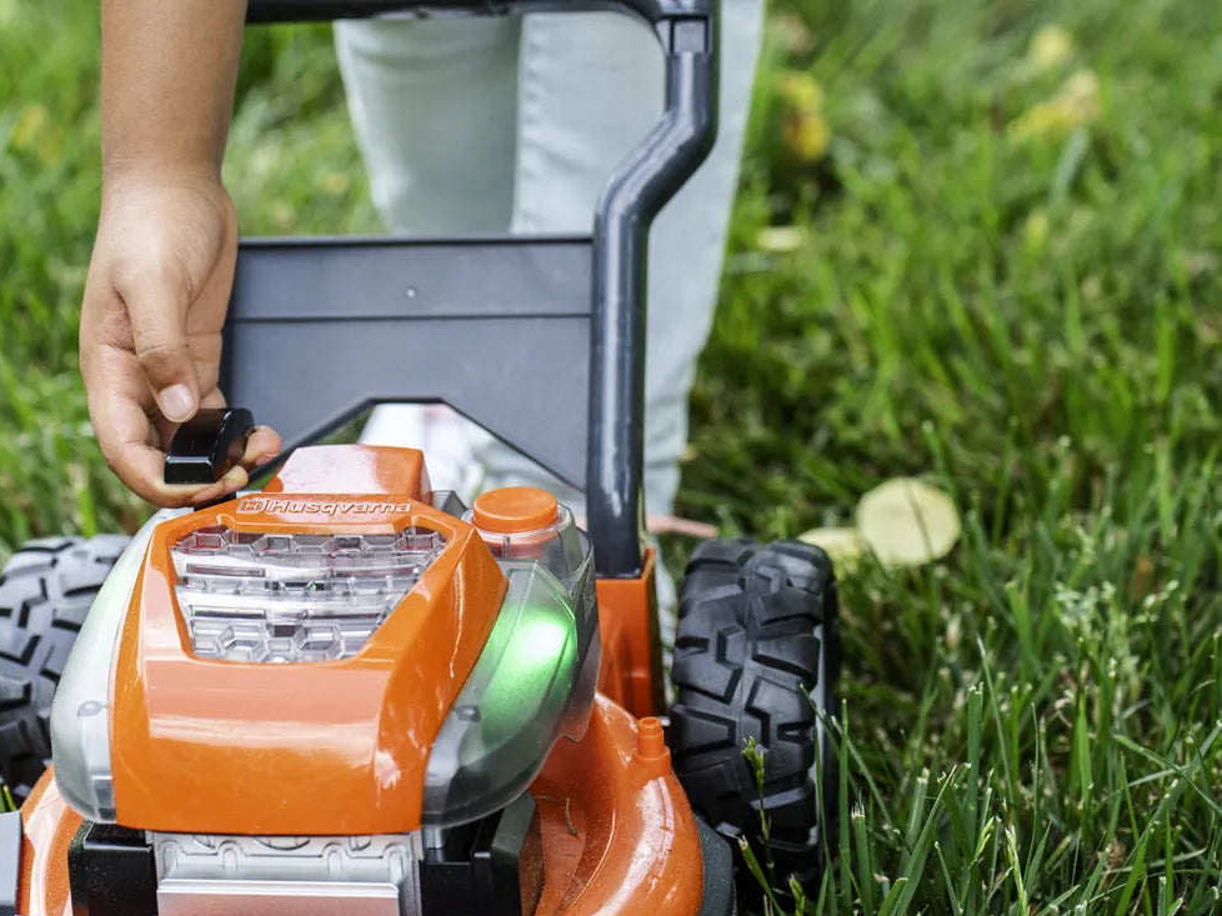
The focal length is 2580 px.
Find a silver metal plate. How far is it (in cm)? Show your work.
Position in the image: (288, 885)
Edge pixels: (160, 882), (417, 889)
Size in pixels = sqrt((417 - 160)**2 + (889 - 882)**2) = 257 px
Actual size ~ 7.8 cm
Depth = focal length * actual size / size in pixels = 2580 * 7.8 / 257 = 78.3 cm
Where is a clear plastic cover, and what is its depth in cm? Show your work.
Position in the image: (516, 699)
Edge pixels: (454, 822), (575, 530)
Size in pixels = sqrt((575 - 454)**2 + (822 - 530)**2) = 316 px
Actual size ~ 9.7 cm
Depth = focal length * actual size / size in pixels = 2580 * 9.7 / 316 = 79.2 cm
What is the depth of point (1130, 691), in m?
1.014
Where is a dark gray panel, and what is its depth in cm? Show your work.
Position in the image: (422, 370)
Edge pixels: (224, 364), (587, 389)
Size in pixels = sqrt((587 - 224)**2 + (389 - 364)**2) = 364 px
Actual size ~ 13.7 cm
Depth = focal length * actual size / size in pixels = 2580 * 13.7 / 364 = 97.1 cm
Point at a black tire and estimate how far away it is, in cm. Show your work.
Position in the image: (760, 699)
Edge pixels: (747, 540), (776, 882)
Size in pixels = sqrt((776 - 747)**2 + (882 - 540)**2) = 343 px
Actual size ~ 12.1 cm
Depth = focal length * actual size / size in pixels = 2580 * 12.1 / 343 = 91.0 cm
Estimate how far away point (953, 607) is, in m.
1.110
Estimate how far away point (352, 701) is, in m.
0.761
